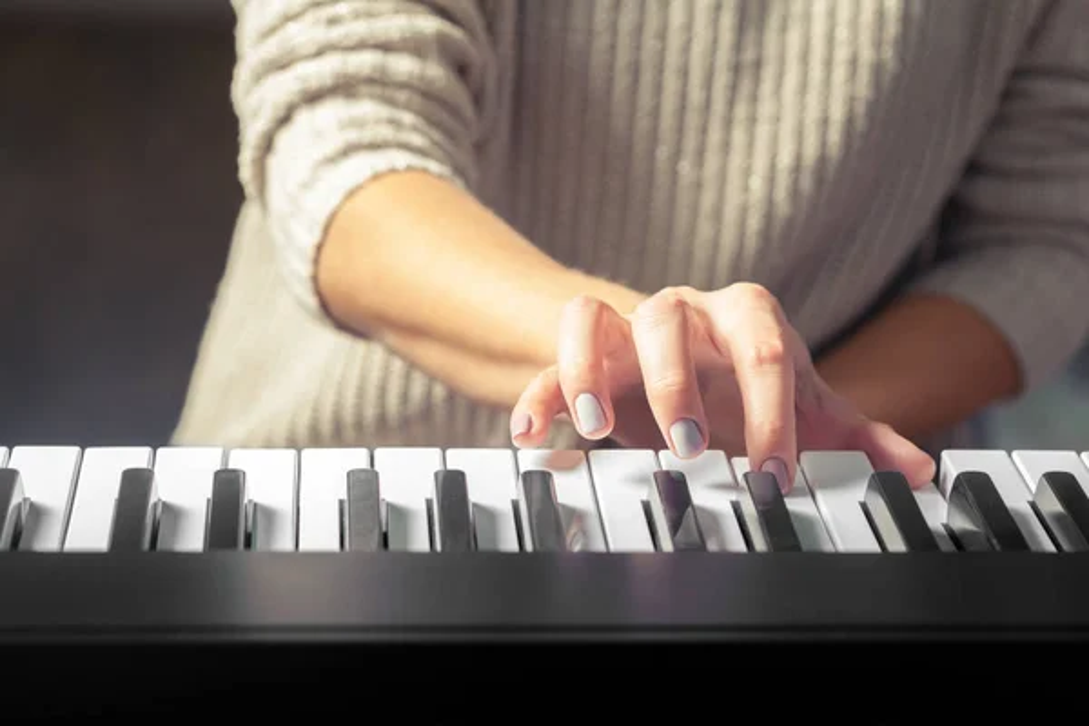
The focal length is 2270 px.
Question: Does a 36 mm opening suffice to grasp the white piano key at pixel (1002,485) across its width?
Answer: Yes.

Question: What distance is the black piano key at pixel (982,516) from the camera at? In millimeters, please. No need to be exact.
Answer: Approximately 693 mm.

